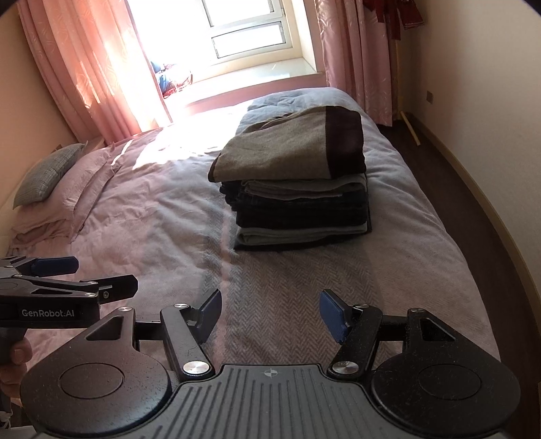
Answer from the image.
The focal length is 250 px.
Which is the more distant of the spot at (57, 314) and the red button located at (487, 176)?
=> not in view
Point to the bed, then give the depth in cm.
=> (189, 123), 119.8 cm
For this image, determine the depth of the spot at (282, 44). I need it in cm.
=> 206.9 cm
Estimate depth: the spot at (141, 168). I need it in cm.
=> 103.4 cm
